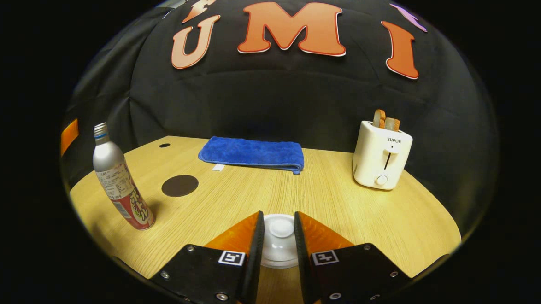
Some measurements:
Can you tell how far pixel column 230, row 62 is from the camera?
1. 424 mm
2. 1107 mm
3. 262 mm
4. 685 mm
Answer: 1
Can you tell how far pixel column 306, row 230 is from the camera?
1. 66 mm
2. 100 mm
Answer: 2
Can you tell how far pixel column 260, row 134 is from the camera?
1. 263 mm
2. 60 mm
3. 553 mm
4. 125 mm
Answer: 3
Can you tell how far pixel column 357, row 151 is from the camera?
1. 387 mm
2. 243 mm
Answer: 1
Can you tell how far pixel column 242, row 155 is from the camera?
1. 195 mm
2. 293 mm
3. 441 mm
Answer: 3
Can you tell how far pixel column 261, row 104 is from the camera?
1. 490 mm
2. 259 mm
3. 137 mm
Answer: 1
